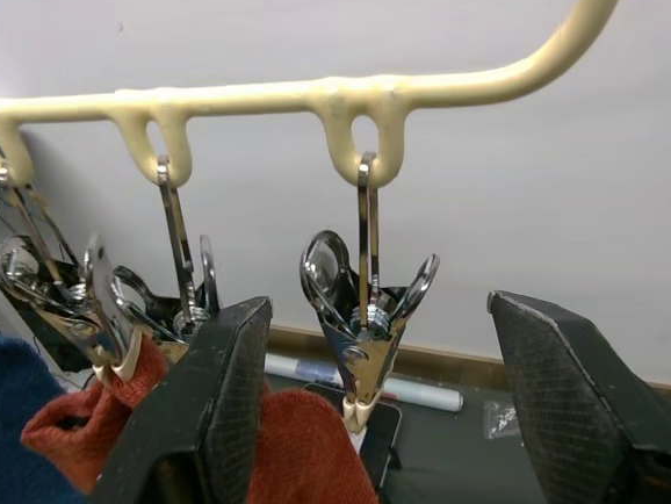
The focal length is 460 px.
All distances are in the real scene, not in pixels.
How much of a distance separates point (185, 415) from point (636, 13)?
0.689 metres

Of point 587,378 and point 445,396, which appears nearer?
point 587,378

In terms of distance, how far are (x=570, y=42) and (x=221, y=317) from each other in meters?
0.090

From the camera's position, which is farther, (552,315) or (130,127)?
(130,127)

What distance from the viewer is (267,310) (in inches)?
3.90

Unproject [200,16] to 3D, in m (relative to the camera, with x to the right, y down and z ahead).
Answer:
(-0.207, -0.360, 0.694)

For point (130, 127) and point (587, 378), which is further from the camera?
point (130, 127)

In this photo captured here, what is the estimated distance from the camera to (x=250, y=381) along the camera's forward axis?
0.081 metres

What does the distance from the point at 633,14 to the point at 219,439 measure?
687 mm

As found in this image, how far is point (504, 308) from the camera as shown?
0.100 m

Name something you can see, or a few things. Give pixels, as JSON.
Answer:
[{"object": "empty clip", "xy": [367, 331]}]

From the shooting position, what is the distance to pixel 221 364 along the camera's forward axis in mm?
72

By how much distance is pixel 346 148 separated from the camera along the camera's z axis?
0.121 metres

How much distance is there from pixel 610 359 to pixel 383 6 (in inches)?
25.49

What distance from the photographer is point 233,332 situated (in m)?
0.080

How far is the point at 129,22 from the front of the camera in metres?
0.730

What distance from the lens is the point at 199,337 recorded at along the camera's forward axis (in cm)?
8.1

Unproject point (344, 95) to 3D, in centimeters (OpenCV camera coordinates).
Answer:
(0.2, -3.8, 10.9)
